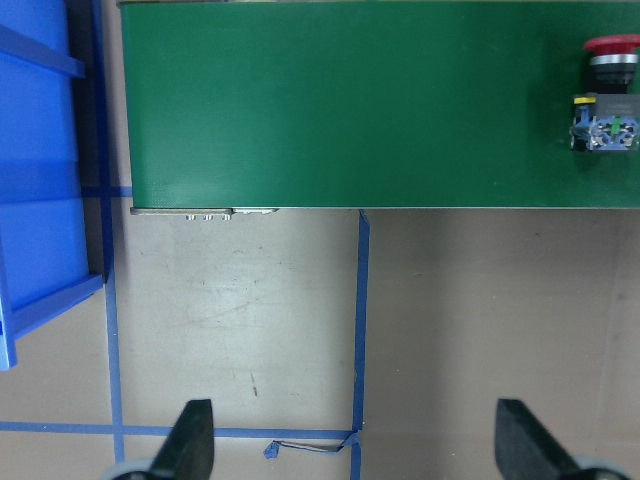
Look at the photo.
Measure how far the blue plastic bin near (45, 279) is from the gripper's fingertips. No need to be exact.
Measured at the fingertips, my distance to the blue plastic bin near (45, 279) is 31 cm.
